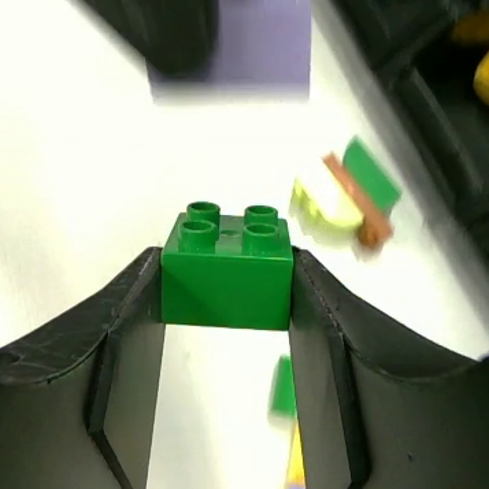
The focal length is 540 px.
Which one is closer up, the green brick at (369, 173) or the dark green lego at (228, 265)?
Answer:
dark green lego
Set the gripper width for the dark green lego at (228, 265): how wide is it? Report lengths in inches. Just the number.
Answer:
1.2
Work out how far the green brick at (369, 173) is from the dark green lego at (228, 265). Report lengths in inches. Just the number.
Answer:
9.0
